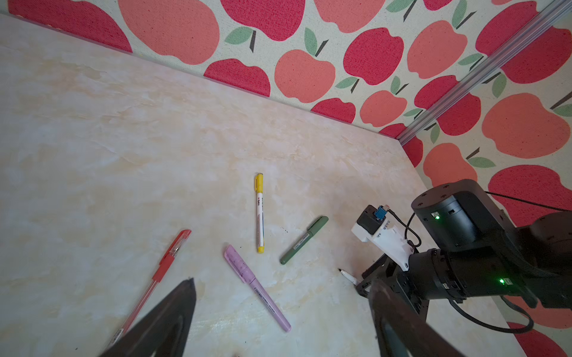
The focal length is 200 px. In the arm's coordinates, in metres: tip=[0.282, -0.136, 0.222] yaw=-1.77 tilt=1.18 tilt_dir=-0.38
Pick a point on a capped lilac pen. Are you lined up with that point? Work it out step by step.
Capped lilac pen: pixel (257, 287)
Going straight down, the gripper lands at: (207, 325)
Gap right in the image ≈ 0.058 m
Gap up in the image ≈ 0.042 m
Image right, in the arm's axes = (cos(yaw), sin(yaw)) = (cos(-1.77), sin(-1.77)) = (-0.198, -0.980)
Image up, in the arm's axes = (-sin(yaw), cos(yaw)) = (0.980, -0.198)
Move = gap right × image right + gap up × image up = 0.058 × (-0.198, -0.980) + 0.042 × (0.980, -0.198) = (0.030, -0.065) m
Target = tip + move = (0.282, -0.136) + (0.030, -0.065) = (0.312, -0.201) m
Distance to move = √(0.030² + (-0.065)²) = 0.072 m
Lined up (within 0.02 m)? 0.072 ≥ 0.02, so no
